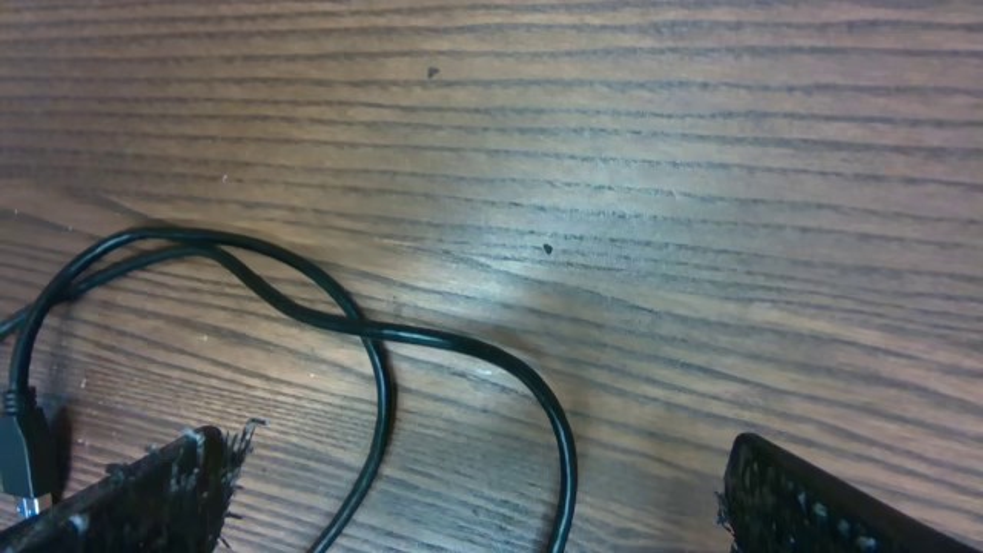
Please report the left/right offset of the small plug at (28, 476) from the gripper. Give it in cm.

Close to 15 cm to the left.

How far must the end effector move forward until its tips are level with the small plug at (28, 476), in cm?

5 cm more.

